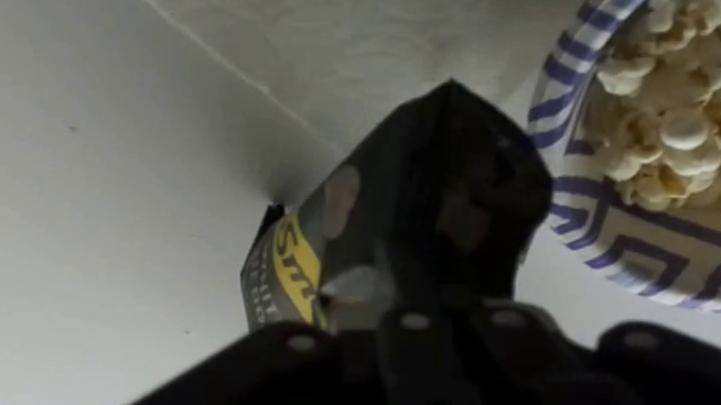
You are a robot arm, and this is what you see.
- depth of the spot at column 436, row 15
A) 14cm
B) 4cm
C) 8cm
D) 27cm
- D) 27cm
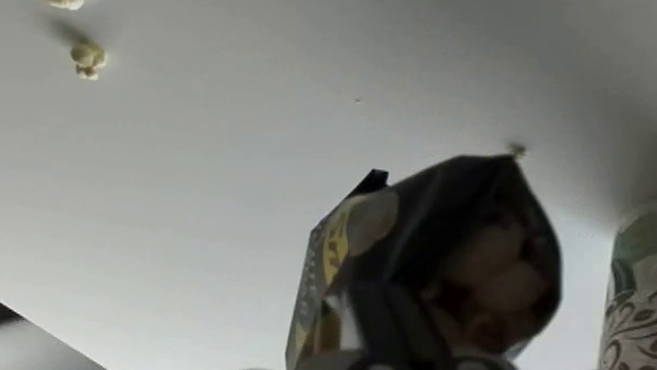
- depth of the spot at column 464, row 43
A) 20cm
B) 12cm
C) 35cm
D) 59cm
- C) 35cm
